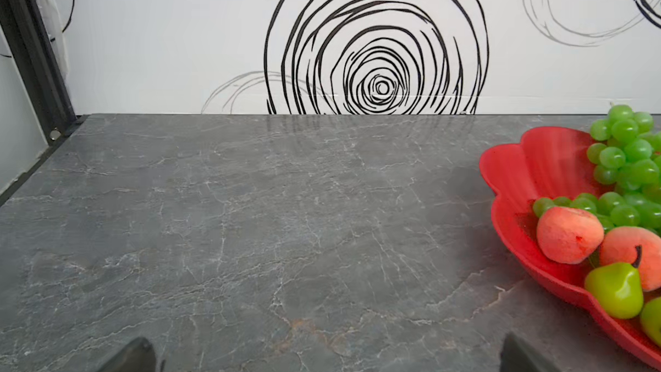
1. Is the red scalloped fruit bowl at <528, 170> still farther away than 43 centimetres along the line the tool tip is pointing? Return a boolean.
False
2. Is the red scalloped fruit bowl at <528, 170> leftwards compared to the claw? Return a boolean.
False
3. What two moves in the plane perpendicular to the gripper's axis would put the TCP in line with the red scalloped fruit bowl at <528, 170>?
18.8 centimetres to the right and 9.1 centimetres down
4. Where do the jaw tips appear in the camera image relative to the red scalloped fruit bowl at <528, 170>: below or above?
Below
